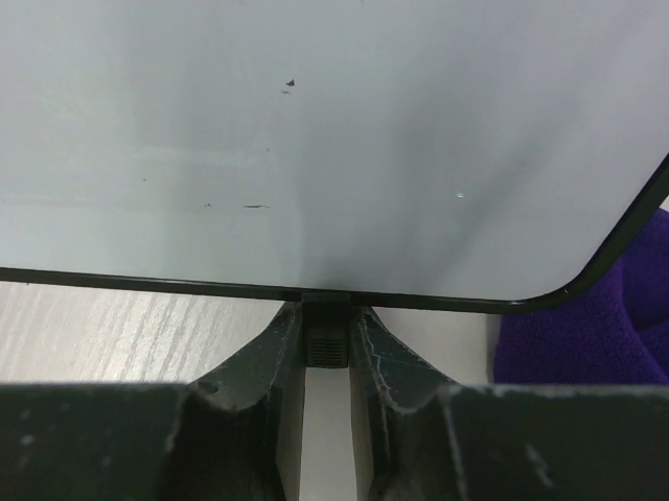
Question: Which has the larger depth value, the point at (160, 153) or the point at (623, 310)?
Answer: the point at (623, 310)

Question: I want to know how far the point at (616, 225) is from the camera. Answer in cm.
Answer: around 10.2 cm

Question: Distance from camera: which is greater, the point at (27, 26) or the point at (434, 404)?
Answer: the point at (27, 26)

Question: What depth does the camera see the point at (358, 127) at? Answer in cm.
Answer: around 8.6 cm

Question: So how far away from us is the point at (182, 354) in this picture? Answer in cm.
Answer: around 15.2 cm

